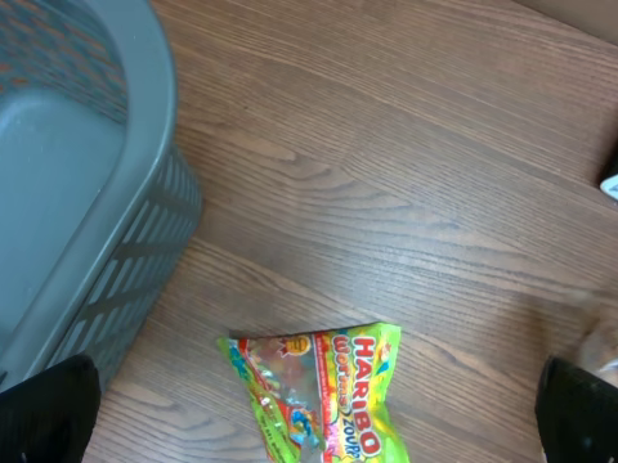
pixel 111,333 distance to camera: 290 millimetres.
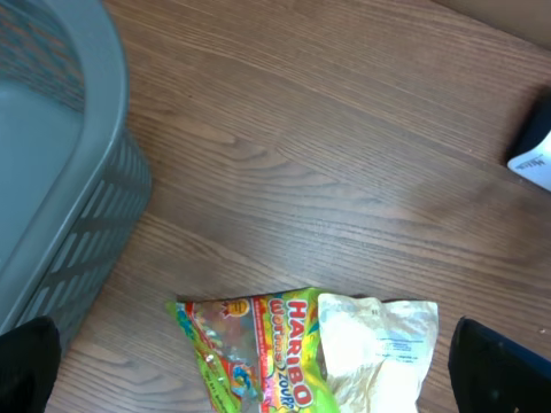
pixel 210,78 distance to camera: 444 millimetres.
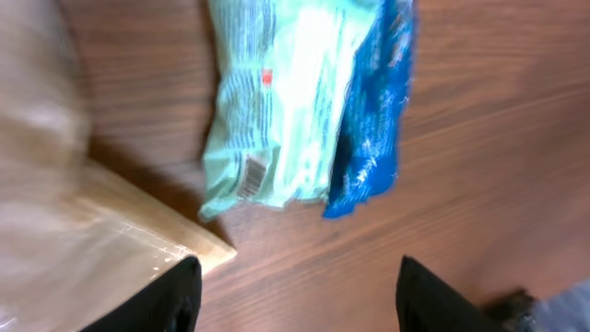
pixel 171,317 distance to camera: 74 millimetres.
